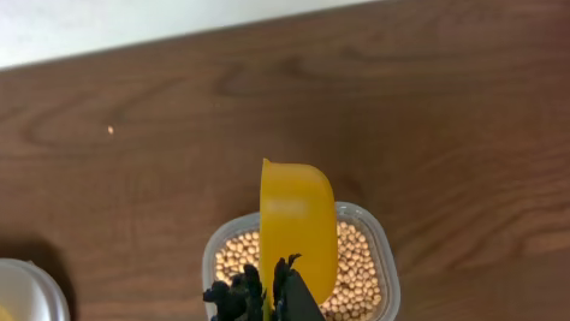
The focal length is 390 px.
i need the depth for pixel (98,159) Roughly 44 centimetres.
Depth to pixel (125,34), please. Roughly 49 centimetres.
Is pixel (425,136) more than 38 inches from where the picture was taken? No.
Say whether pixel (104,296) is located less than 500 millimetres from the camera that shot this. Yes.
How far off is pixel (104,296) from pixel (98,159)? Roughly 16 centimetres.
